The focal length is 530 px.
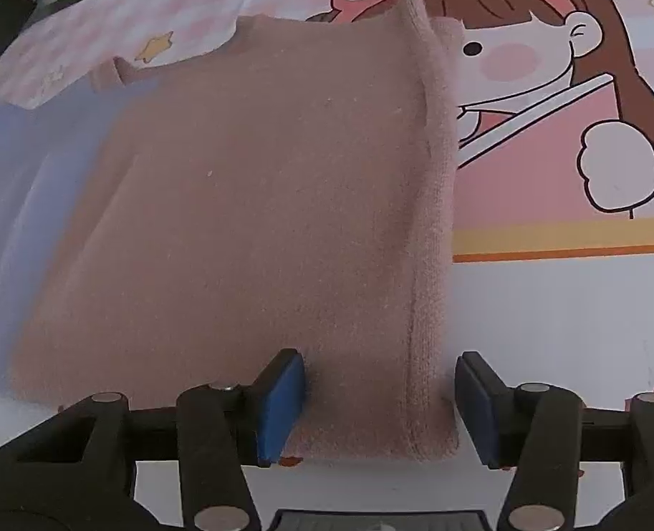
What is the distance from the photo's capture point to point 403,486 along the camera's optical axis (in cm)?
13.9

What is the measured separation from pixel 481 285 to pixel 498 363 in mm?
29

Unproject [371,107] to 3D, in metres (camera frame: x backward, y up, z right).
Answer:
(-0.205, 0.062, 0.017)

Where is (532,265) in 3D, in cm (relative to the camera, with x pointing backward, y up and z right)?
(-17.3, -0.1, 7.0)

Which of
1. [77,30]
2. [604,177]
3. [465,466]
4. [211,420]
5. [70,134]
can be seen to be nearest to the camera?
[211,420]

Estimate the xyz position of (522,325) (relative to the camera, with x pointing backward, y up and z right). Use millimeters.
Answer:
(-165, -20, 63)

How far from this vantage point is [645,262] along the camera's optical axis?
0.516 ft

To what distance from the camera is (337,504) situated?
0.473 feet

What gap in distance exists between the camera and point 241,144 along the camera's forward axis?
221 mm

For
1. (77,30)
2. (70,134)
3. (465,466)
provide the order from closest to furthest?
(465,466) < (70,134) < (77,30)

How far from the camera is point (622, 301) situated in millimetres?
154

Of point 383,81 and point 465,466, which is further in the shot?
point 383,81

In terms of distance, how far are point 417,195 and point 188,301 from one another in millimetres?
89

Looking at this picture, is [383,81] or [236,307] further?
[383,81]

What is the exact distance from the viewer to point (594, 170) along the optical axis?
0.181 metres

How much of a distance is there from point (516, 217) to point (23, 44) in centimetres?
61.2

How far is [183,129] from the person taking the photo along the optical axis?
243 millimetres

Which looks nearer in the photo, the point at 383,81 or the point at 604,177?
the point at 604,177

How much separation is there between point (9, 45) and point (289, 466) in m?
0.678

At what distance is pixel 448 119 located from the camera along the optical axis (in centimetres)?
19.3

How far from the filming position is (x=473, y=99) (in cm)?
22.1

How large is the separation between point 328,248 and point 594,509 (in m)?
0.117

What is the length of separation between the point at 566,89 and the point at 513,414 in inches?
6.71
